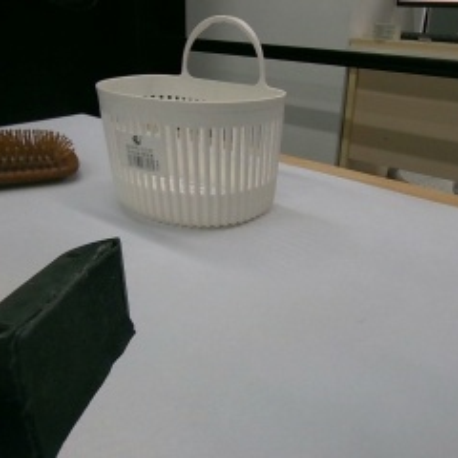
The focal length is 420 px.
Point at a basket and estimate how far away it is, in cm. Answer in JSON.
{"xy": [193, 128], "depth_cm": 29.3}
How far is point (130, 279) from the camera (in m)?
0.264
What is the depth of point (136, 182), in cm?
32.7
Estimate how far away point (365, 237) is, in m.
0.333
